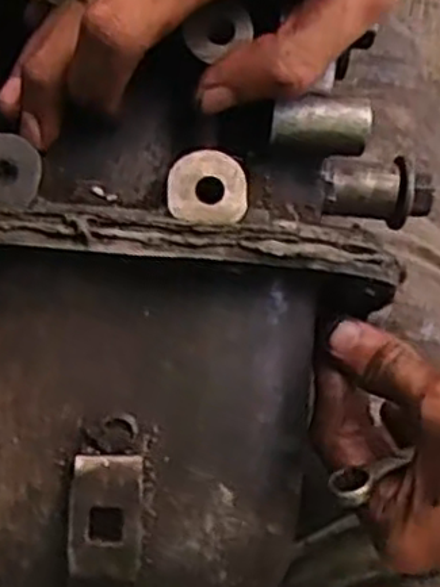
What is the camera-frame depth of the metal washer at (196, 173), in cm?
24.1
